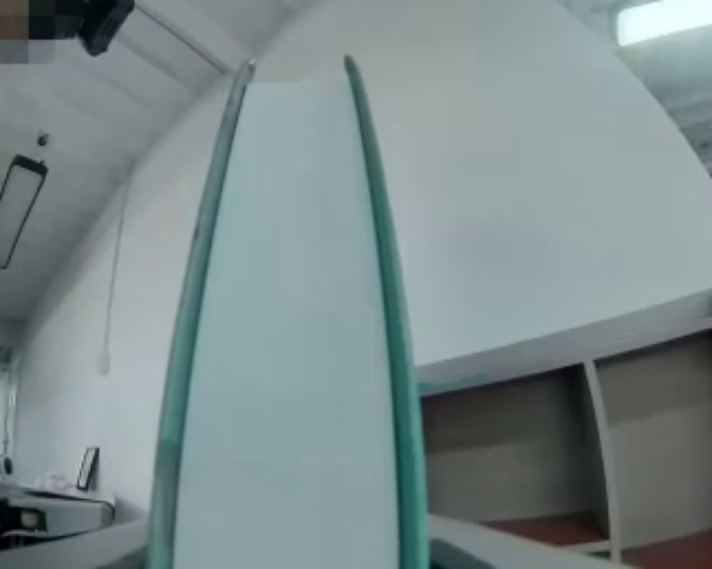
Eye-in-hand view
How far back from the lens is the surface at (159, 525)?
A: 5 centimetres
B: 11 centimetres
A: 5 centimetres
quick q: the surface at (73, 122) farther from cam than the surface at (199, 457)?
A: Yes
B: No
A: Yes
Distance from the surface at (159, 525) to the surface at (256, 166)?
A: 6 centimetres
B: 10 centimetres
B: 10 centimetres
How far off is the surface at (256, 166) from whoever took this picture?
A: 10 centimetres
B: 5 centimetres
A: 10 centimetres
